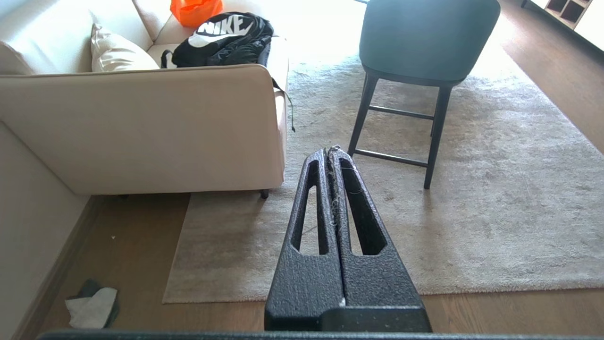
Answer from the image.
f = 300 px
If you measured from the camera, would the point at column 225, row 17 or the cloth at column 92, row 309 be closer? the cloth at column 92, row 309
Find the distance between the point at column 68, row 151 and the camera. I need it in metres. about 1.014 metres
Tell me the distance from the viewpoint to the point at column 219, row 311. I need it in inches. about 40.7 inches
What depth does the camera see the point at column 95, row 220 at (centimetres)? about 128.5 centimetres
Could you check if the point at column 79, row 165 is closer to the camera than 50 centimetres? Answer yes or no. no
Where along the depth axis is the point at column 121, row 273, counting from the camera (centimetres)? about 113.4 centimetres
